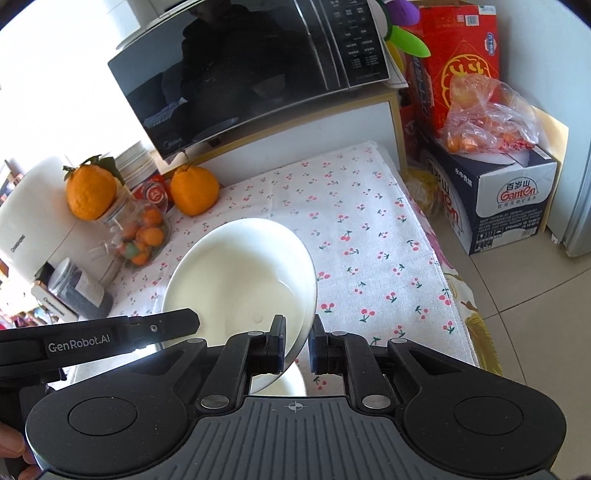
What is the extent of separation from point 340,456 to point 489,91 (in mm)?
674

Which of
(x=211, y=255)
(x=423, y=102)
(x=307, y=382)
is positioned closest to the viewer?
(x=211, y=255)

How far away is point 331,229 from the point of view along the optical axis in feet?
1.222

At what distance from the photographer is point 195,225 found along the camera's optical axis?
492 mm

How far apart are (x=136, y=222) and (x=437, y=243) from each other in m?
0.494

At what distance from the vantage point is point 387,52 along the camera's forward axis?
364 mm

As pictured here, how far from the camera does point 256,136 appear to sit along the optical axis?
510 mm

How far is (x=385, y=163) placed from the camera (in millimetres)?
421

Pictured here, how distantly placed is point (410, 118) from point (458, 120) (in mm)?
239

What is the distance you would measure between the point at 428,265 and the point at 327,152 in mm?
349

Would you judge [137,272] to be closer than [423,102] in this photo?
Yes

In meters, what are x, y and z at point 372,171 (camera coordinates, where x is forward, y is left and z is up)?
(0.422, -0.123, 0.135)

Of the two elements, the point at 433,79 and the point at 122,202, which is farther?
the point at 433,79

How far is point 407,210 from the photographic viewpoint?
0.339 m

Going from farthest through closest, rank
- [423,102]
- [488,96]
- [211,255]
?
1. [423,102]
2. [488,96]
3. [211,255]

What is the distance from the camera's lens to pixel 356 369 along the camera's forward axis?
72 mm

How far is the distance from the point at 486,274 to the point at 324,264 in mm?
488

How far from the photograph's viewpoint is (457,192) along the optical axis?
1.832ft

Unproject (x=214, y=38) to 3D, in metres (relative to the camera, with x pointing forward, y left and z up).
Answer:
(0.329, 0.132, 0.348)

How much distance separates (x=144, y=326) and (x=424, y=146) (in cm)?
79.1

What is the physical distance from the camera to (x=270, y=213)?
0.437 m

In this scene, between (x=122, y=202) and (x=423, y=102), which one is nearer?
(x=122, y=202)

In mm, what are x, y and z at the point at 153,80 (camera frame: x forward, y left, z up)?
(363, 251, 304)
